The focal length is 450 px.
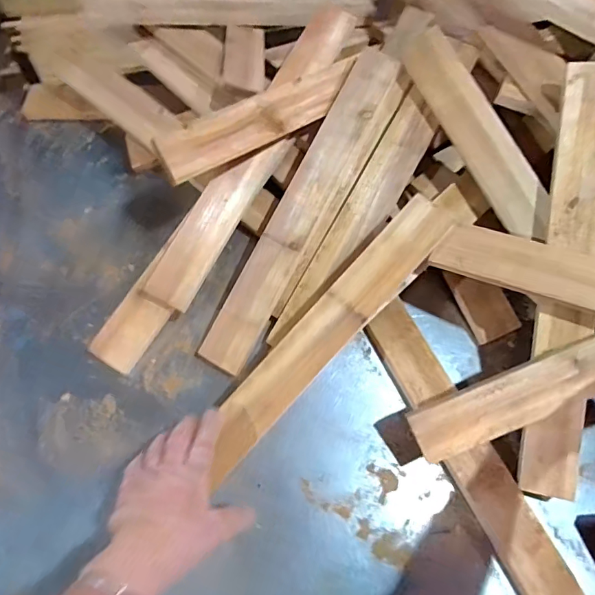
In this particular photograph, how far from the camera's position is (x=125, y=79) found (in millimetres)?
711

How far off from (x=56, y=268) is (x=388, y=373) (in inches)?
19.57

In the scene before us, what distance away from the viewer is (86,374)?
1.961ft

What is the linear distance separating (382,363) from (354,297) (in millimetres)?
125

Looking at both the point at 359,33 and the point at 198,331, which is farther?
the point at 359,33

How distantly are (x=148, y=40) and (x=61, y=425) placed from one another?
590 mm

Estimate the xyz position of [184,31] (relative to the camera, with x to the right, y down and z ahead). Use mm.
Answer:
(-172, -405, 689)

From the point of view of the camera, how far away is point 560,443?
532 millimetres

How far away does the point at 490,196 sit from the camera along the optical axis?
60.8 centimetres

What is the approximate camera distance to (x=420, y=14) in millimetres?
670

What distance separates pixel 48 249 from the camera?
67.3 centimetres

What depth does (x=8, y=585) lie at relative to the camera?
1.691 feet

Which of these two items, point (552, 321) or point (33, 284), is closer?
point (552, 321)

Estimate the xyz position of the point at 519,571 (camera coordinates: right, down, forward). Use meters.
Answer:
(0.254, 0.312, 0.517)

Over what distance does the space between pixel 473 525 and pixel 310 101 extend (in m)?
0.587

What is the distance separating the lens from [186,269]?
59.9 centimetres

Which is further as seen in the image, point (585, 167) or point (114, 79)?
point (114, 79)

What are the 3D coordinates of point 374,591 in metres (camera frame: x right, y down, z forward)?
(0.088, 0.335, 0.516)

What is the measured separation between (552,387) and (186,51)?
0.676m

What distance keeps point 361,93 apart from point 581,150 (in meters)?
0.286

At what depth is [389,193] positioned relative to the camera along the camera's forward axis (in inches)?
24.54

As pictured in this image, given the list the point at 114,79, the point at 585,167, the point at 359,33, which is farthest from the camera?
the point at 359,33

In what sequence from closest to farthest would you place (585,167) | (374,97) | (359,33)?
(585,167)
(374,97)
(359,33)
